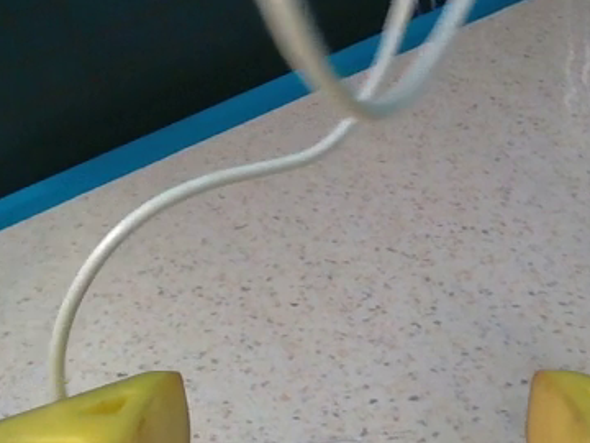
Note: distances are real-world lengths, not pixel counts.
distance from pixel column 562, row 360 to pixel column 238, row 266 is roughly 19.3 cm
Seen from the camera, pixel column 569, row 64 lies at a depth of 46.9 cm.
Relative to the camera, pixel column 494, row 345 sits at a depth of 30.1 cm.
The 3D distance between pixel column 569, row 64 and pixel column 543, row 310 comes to 24.7 cm.
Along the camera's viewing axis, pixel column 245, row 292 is 37.7 cm out.
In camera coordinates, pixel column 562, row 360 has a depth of 28.4 cm.
